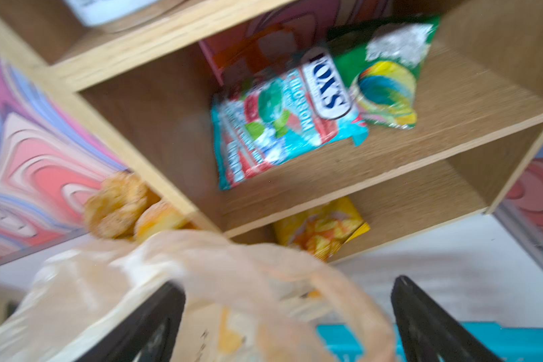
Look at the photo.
| the colourful snack packet at [285, 117] distance along gripper axis | 14.9 cm |
